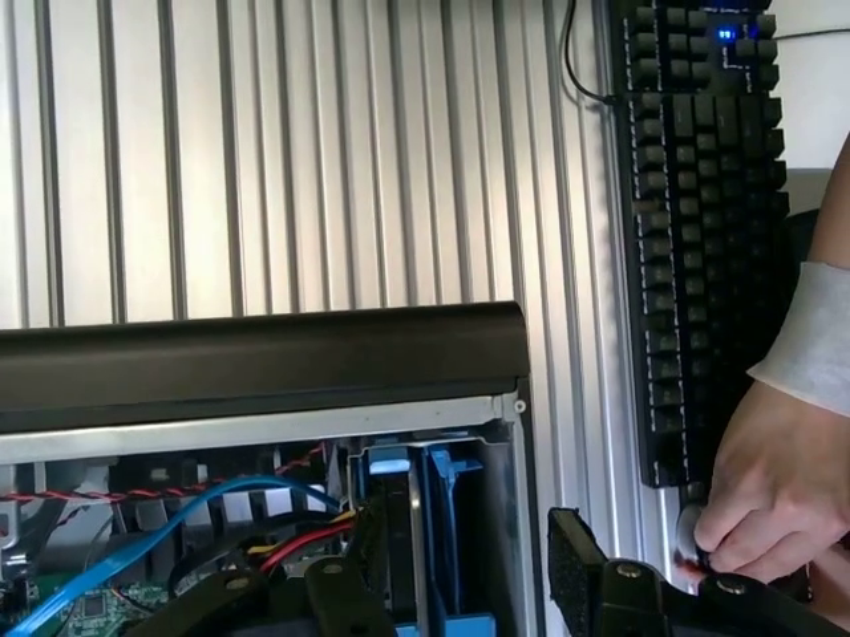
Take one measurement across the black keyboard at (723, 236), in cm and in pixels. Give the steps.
Actual size ~ 11.0 cm
Endpoints: (627, 244), (776, 233)
Size in pixels = sqrt((776 - 627)**2 + (244 - 233)**2) = 149 px
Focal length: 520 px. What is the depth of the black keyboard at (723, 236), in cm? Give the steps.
Depth = focal length * actual size / size in pixels = 520 * 11.0 / 149 = 38.4 cm
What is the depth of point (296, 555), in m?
0.19
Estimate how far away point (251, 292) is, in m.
0.37
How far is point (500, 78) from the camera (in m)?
0.40
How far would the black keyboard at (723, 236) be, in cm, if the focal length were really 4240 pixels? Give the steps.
Depth = focal length * actual size / size in pixels = 4240 * 11.0 / 149 = 313.0 cm
